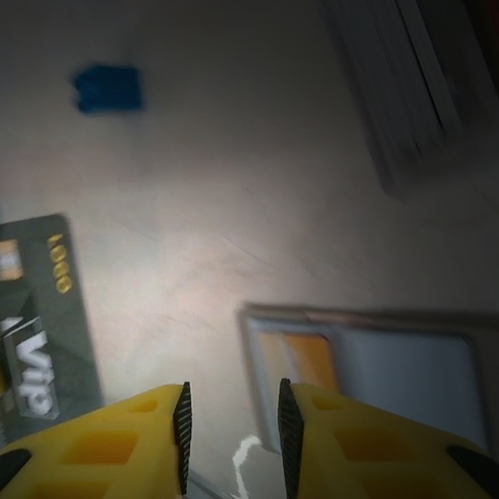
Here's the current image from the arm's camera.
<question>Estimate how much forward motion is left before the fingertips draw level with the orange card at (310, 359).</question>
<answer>approx. 12.7 cm</answer>
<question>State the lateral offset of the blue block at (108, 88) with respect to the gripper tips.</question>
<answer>left: 8.9 cm</answer>
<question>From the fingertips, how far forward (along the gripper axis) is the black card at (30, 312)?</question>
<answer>approx. 3.0 cm</answer>
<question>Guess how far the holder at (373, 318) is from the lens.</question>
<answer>approx. 21.4 cm</answer>
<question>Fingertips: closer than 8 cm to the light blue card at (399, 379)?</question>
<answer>nope</answer>
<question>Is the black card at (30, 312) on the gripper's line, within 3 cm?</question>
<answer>nope</answer>
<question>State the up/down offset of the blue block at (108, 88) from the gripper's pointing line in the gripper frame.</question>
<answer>up: 4.8 cm</answer>
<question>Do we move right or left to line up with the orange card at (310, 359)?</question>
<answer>right</answer>
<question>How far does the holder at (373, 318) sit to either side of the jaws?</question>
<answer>right: 7.5 cm</answer>
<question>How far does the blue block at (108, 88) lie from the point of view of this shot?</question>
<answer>approx. 29.4 cm</answer>
